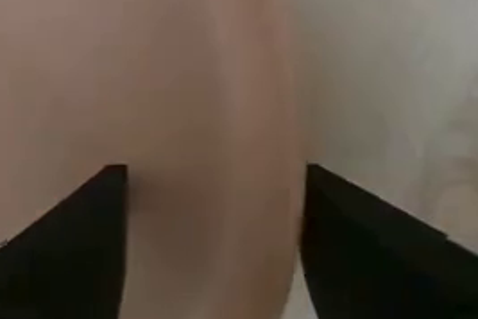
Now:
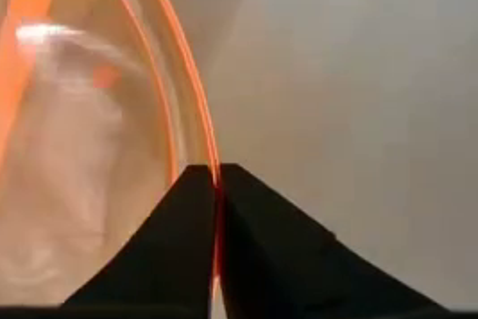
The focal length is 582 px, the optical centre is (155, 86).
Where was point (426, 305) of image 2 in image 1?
on the gripper
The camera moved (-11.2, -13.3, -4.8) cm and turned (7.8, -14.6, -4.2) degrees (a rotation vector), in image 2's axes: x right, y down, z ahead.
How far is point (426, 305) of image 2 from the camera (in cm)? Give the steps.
In image 1: it moves with the camera, so can't triangulate
Estimated depth ≈ 6.0 cm
